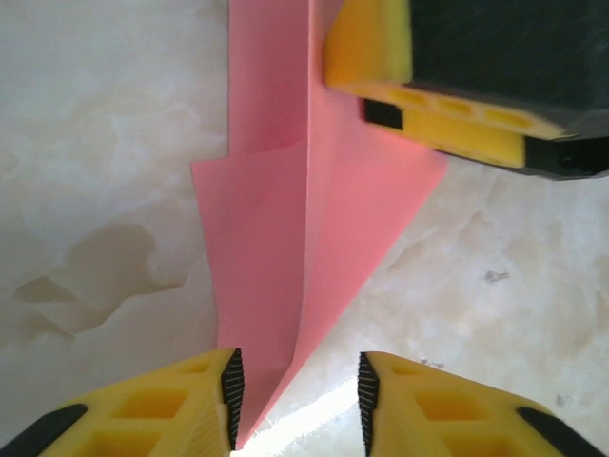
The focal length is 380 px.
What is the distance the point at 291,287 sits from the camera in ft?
0.44

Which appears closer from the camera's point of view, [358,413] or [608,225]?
[358,413]

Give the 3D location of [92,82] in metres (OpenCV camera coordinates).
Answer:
(-0.067, -0.048, 0.120)

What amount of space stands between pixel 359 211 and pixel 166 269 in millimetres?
75

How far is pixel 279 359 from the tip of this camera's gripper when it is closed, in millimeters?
40

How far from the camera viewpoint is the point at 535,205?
0.19 m

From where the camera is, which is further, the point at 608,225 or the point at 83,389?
the point at 608,225

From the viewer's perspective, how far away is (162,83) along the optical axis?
0.419 feet

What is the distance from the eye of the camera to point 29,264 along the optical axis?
0.11 metres

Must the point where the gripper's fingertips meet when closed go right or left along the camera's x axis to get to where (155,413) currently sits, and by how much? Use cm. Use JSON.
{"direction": "left", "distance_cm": 2.9}

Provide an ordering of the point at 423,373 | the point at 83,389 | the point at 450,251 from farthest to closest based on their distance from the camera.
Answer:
1. the point at 450,251
2. the point at 83,389
3. the point at 423,373

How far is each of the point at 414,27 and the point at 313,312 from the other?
96mm

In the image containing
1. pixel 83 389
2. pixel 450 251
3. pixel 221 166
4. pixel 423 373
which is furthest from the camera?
pixel 450 251

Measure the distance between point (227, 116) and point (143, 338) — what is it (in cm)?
8.1

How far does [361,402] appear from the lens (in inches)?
3.63

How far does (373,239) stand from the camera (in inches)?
5.92

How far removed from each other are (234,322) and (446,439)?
8.3cm

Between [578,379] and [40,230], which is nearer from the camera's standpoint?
[40,230]

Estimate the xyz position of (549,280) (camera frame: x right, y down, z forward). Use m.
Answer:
(0.125, 0.024, 0.184)

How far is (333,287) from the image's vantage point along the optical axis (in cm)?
14.2

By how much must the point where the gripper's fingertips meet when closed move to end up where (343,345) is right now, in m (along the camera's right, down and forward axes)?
(0.016, 0.009, 0.048)

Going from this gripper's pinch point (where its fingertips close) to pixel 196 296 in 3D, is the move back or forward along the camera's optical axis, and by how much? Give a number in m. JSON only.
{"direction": "forward", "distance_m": 0.031}

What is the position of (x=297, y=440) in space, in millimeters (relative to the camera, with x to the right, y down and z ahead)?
(0, 74, 132)

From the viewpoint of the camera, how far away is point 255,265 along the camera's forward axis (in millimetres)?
132

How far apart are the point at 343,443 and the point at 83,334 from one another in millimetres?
98

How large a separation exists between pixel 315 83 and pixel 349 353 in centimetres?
9.9

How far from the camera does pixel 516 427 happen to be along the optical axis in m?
0.06
